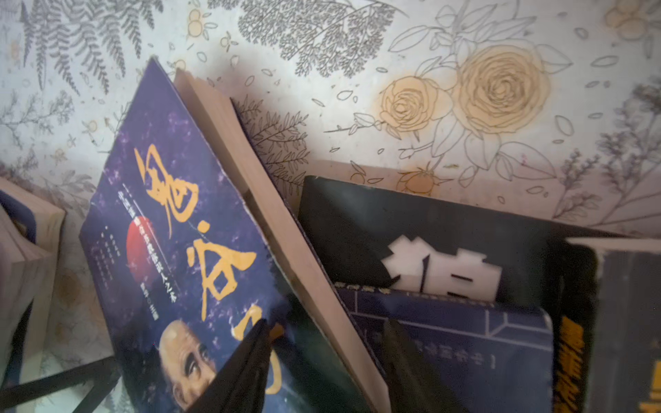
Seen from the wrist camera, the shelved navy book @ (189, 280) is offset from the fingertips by 6 cm left.
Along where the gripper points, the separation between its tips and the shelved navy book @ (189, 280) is 2 cm.
